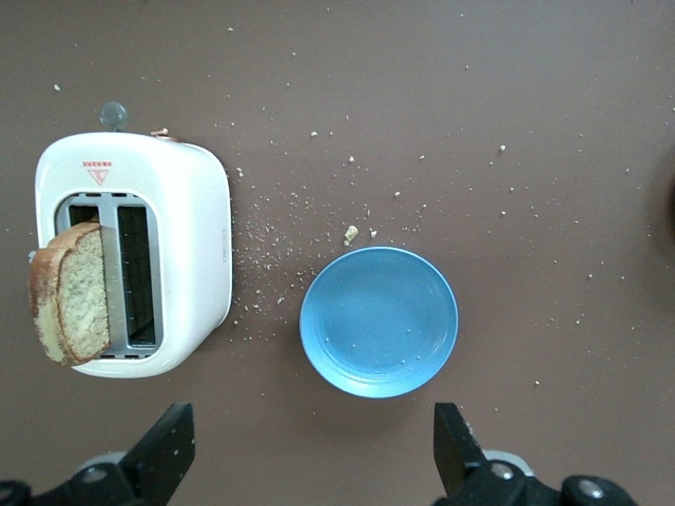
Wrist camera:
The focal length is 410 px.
[request] To put the white toaster at (x=191, y=241) where the blue plate at (x=379, y=320) is, should it go right or left in the photo?
(a) left (b) right
[reply] (b)
[request] If the robot picked up the white toaster at (x=191, y=241), which way would it have to carry it in the image to reach the blue plate at (x=379, y=320), down or up?
(a) up (b) down
[reply] (b)
